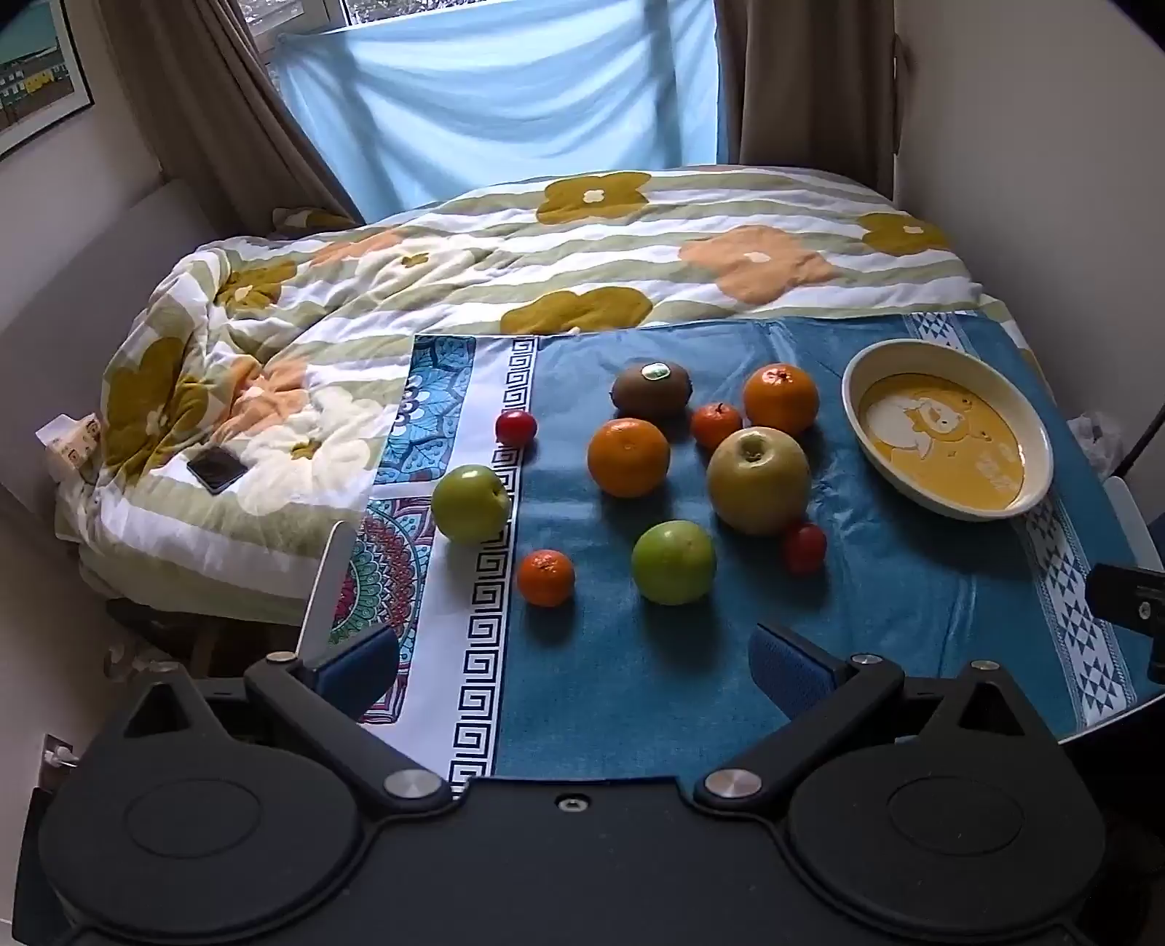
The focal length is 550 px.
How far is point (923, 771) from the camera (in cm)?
5.6
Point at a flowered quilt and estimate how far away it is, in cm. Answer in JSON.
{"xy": [269, 349], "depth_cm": 98.0}
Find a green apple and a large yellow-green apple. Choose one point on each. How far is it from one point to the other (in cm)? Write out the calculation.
Green apple: at (673, 557), depth: about 33.0 cm
Large yellow-green apple: at (758, 471), depth: about 34.6 cm
Offset across the image: about 8.2 cm
Depth offset = 34.6 - 33.0 = 1.6 cm
Distance = sqrt(offset across the image^2 + depth offset^2) = sqrt(8.2^2 + 1.6^2) = 8.4 cm
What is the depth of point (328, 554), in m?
0.360
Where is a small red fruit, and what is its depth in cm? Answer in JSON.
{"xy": [802, 546], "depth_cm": 34.1}
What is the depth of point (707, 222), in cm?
106.5
